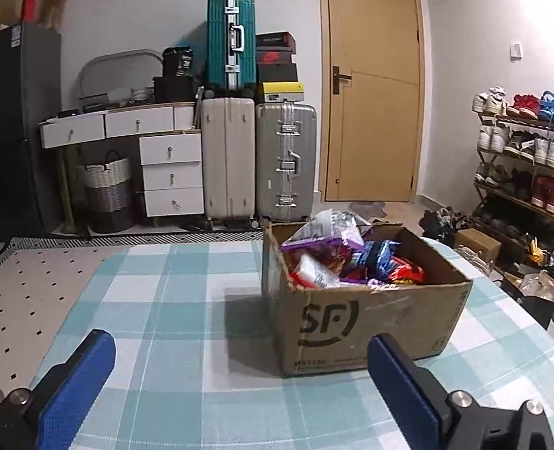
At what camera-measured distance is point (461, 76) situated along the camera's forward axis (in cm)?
187.2

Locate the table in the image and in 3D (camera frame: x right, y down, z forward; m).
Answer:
(200, 428), at (-0.059, 0.168, 0.204)

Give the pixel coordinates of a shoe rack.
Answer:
[525,159]

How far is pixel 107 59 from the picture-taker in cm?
157.3

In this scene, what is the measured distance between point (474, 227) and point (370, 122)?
1144 mm

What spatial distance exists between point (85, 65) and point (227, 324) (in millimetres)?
2093

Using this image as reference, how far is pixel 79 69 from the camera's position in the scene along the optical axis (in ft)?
5.16

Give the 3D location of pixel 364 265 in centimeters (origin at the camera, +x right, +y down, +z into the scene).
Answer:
(9.7, 4.3, 32.3)

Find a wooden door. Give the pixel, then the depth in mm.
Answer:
[372,105], 2208 mm

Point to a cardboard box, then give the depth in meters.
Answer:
(367, 326), 0.246 meters

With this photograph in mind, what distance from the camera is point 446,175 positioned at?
87.57 inches

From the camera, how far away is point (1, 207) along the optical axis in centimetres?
134.6

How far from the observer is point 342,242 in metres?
0.28

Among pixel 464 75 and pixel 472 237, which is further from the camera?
pixel 464 75

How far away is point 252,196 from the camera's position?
1.73 m

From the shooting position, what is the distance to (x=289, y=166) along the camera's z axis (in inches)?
66.59

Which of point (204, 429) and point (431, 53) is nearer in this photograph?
point (204, 429)

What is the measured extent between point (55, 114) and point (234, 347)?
2.08 m

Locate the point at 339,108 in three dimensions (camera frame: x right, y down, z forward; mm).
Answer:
(487, -884, 2158)

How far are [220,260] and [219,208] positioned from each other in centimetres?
126.6

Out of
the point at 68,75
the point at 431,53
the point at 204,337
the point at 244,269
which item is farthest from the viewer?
the point at 431,53
